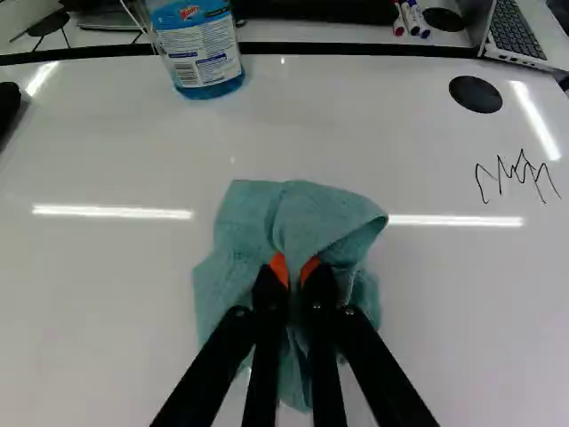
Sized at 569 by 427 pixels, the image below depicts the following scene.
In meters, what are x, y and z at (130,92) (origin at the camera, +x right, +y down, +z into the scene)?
(-0.264, -0.211, 0.340)

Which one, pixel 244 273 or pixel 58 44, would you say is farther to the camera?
pixel 58 44

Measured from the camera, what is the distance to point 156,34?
253 millimetres

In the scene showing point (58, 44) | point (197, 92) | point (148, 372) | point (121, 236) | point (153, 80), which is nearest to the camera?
point (148, 372)

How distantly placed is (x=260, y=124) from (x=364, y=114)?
162 millimetres

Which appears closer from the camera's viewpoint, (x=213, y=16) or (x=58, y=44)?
(x=213, y=16)

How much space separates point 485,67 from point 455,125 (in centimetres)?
18.3

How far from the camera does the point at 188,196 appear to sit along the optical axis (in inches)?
10.67

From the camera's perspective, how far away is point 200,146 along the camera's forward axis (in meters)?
0.302

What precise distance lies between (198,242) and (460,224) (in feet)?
1.052

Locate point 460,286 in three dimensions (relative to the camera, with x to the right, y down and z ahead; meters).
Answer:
(0.187, 0.073, 0.233)

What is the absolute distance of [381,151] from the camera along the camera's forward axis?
304 mm

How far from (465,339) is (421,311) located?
4.8cm

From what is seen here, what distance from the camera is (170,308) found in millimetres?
220

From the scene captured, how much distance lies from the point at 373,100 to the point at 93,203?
16.84 inches

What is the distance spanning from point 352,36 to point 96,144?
47.5 cm

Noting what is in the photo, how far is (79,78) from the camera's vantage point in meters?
0.351

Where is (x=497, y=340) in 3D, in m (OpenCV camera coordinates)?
(0.211, 0.122, 0.212)

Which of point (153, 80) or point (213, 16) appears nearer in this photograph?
point (213, 16)

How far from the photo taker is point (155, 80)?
1.149 ft

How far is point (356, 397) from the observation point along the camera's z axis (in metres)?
0.179

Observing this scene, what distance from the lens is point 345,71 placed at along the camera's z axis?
14.45 inches

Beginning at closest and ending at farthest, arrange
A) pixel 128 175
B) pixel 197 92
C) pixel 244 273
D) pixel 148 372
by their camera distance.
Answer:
pixel 244 273 → pixel 148 372 → pixel 128 175 → pixel 197 92
